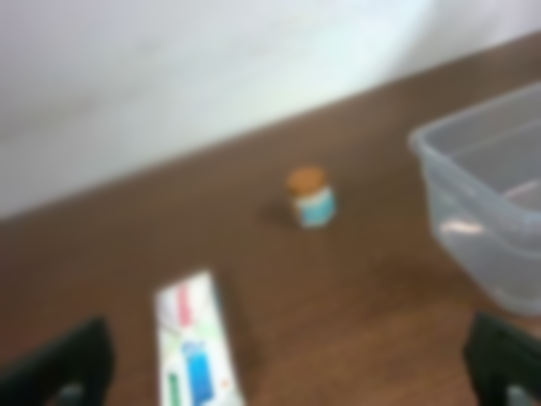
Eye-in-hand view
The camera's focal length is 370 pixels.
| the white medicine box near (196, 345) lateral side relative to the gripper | left |
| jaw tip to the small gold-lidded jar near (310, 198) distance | 270 millimeters |
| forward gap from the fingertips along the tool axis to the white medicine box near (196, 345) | 122 millimeters |
